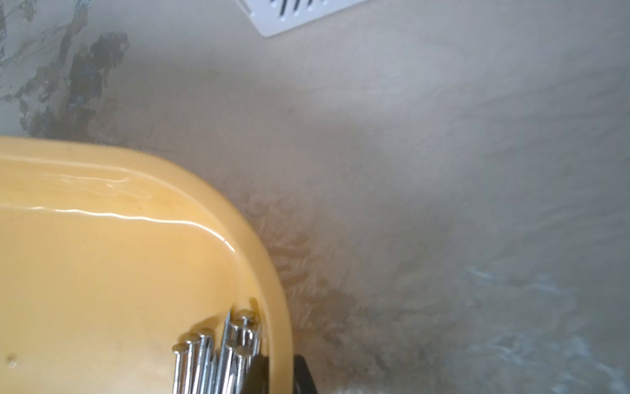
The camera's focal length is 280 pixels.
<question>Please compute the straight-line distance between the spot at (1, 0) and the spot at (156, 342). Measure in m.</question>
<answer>0.327 meters</answer>
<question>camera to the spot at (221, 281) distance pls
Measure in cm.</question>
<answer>11.7 centimeters</answer>
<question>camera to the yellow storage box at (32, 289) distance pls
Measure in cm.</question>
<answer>11.3 centimeters</answer>
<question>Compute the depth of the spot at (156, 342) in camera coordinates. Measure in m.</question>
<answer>0.114 meters</answer>
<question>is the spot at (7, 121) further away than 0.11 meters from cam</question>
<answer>yes</answer>
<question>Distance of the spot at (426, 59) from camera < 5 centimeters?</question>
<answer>no</answer>
